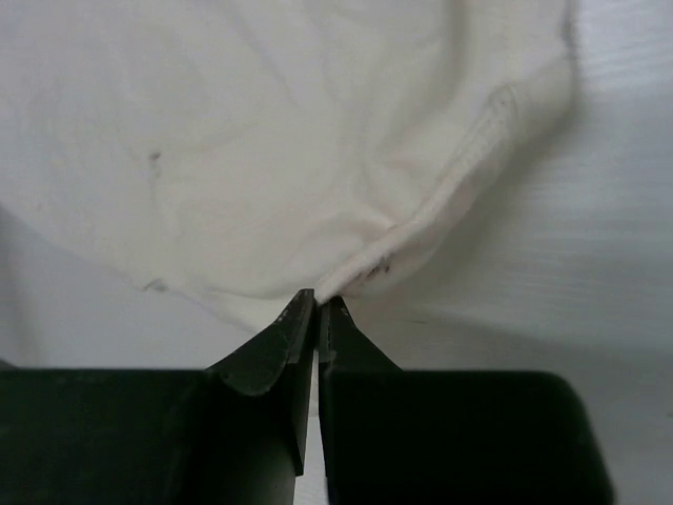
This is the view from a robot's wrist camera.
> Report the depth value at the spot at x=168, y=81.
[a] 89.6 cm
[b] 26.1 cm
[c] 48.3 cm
[b]
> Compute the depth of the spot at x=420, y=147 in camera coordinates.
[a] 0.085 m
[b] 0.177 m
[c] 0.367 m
[b]
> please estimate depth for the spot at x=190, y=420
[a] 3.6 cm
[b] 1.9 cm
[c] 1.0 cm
[a]
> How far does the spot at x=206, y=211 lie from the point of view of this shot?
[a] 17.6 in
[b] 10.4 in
[b]
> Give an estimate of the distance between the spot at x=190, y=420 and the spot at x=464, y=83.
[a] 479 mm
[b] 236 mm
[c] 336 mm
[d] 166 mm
[d]
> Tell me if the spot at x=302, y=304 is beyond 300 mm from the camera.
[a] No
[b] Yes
[a]
